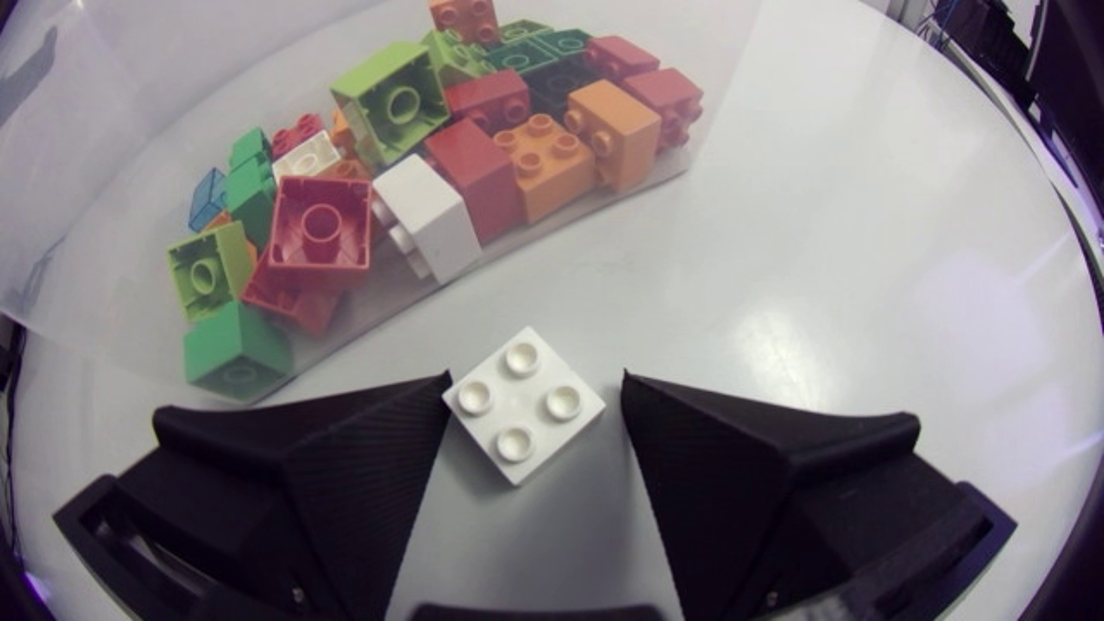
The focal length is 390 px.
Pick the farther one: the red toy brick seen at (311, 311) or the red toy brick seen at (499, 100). The red toy brick seen at (311, 311)
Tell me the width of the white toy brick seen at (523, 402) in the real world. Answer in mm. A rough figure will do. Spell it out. Twenty-nine millimetres
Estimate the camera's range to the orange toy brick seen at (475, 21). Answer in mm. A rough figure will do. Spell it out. Sixty-five millimetres
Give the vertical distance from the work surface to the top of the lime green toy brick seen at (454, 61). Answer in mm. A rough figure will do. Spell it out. Eighty-eight millimetres
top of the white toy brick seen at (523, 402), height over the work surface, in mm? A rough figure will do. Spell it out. Twenty-seven millimetres
